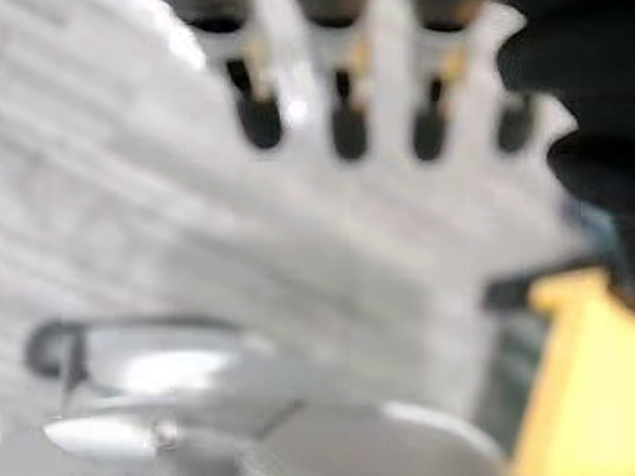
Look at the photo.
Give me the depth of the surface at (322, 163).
59.9 cm.
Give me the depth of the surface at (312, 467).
9.8 cm.
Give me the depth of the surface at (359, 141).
21.2 cm.
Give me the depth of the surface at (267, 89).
19.3 cm.
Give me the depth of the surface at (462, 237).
64.1 cm.
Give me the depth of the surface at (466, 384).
60.7 cm.
